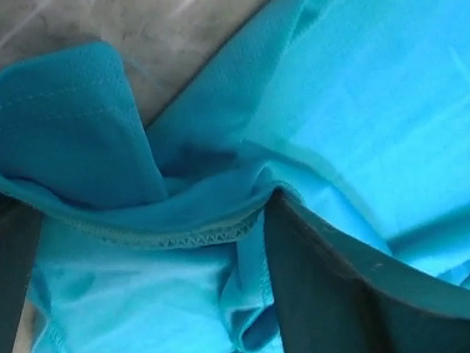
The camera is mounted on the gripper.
How far is the teal cloth seen at column 395, row 92 from me, looking through this camera? Give it in inches. Answer in JSON.
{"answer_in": 7.9}

Please say if the teal cloth seen at column 395, row 92 is on the left or right of the tool. Answer in JSON.
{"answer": "right"}

